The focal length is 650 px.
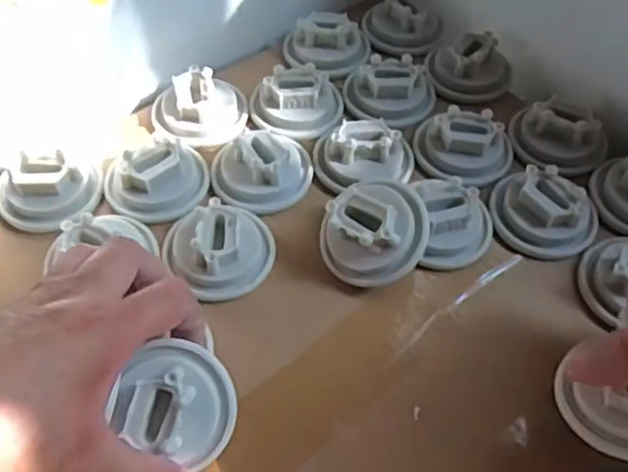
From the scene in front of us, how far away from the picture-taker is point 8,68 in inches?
15.17

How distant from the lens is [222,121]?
1.460 feet

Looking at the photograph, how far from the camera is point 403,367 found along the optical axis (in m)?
0.350

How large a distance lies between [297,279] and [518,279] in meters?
0.129

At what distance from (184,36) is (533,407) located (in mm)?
325

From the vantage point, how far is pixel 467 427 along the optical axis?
13.09 inches

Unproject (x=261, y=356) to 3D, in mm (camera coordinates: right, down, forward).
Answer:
(-28, 65, 351)

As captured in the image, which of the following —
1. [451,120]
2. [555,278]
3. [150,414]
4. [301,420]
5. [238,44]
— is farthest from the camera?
[238,44]

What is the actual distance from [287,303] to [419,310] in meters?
0.075

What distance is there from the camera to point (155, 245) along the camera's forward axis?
390 mm

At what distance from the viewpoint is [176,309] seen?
0.299 meters

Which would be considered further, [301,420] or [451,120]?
[451,120]

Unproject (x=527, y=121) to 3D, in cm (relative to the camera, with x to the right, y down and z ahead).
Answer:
(14.5, -7.8, 44.1)

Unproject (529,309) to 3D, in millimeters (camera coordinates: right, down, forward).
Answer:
(121, 42, 367)

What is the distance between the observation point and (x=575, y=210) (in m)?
0.384

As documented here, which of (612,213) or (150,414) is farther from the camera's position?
(612,213)

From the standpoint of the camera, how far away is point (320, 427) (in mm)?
330

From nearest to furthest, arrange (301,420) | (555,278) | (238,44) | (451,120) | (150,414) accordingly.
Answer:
1. (150,414)
2. (301,420)
3. (555,278)
4. (451,120)
5. (238,44)

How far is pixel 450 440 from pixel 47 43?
1.049 feet

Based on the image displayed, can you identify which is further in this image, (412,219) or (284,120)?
(284,120)

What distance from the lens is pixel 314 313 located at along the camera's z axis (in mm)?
370

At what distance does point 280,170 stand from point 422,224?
3.82 inches

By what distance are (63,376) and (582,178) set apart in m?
0.336
